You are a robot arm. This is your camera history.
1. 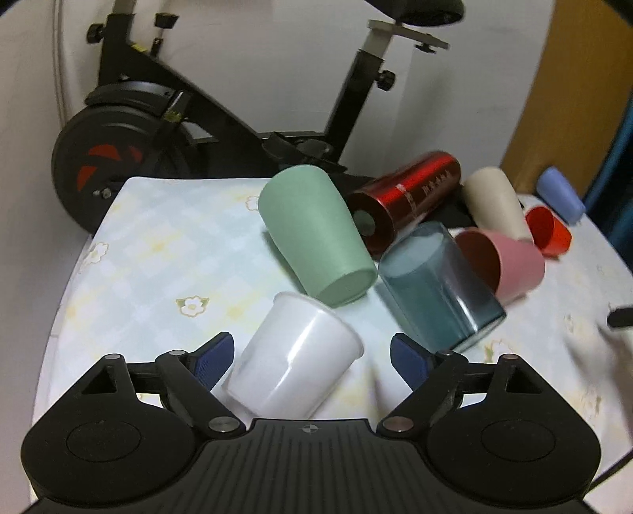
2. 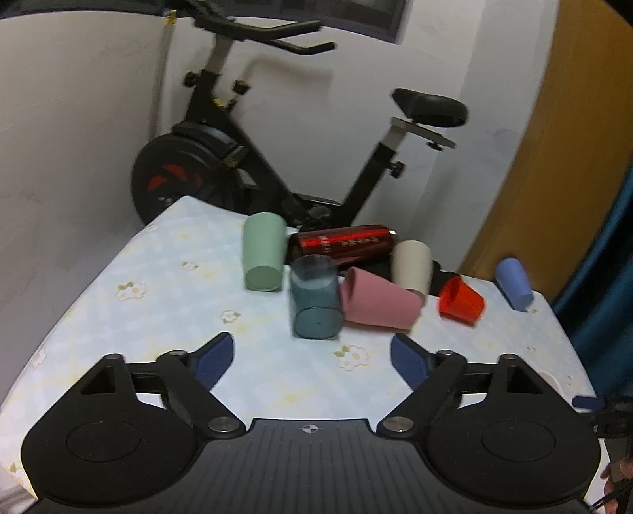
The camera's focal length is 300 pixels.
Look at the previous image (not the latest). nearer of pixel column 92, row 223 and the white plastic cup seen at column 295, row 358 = the white plastic cup seen at column 295, row 358
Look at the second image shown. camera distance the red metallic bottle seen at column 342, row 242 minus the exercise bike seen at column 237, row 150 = -36.4 cm
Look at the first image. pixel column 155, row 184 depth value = 31.9 cm
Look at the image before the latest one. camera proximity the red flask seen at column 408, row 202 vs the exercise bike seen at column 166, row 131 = the red flask
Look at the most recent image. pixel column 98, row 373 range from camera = 7.5 cm
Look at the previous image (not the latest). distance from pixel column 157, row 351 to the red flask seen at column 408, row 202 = 23.5 cm
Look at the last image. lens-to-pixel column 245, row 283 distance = 41.0 cm
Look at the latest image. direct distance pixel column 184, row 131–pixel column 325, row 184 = 57.9 cm
